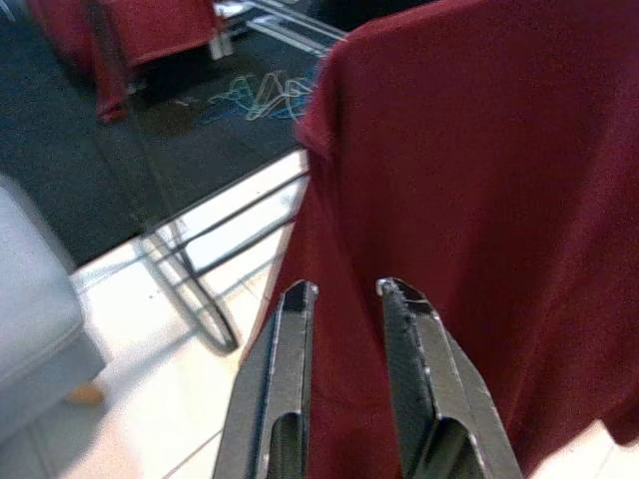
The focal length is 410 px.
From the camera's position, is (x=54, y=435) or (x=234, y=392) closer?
(x=234, y=392)

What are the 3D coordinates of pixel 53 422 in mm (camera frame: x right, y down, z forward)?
(-572, 394, 871)

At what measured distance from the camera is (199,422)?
85.1cm

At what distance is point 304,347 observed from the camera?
0.263ft

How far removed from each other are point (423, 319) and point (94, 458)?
38.71 inches

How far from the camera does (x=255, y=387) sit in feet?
0.237

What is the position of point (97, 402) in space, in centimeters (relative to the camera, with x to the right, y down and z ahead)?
(-48.9, 35.9, 88.8)

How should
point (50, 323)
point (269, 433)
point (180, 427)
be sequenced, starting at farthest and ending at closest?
point (180, 427) > point (50, 323) > point (269, 433)

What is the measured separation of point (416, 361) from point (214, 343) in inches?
37.11

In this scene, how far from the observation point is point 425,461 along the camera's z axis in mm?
73

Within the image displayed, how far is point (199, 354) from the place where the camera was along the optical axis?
0.935m

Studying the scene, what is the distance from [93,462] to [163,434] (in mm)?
142

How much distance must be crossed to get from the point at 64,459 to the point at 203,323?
0.373m

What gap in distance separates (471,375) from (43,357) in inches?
29.19

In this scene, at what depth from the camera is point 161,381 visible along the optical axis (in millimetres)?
906

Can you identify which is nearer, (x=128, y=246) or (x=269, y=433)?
(x=269, y=433)

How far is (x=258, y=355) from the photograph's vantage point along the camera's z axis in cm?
7.9

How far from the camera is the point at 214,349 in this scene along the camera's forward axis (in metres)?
0.944

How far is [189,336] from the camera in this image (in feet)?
3.162

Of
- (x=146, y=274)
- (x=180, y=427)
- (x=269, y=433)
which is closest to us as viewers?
(x=269, y=433)

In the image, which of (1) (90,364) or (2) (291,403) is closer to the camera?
(2) (291,403)

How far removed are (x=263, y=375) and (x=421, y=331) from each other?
0.106 feet

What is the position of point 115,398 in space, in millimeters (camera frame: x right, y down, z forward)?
(-451, 352, 891)
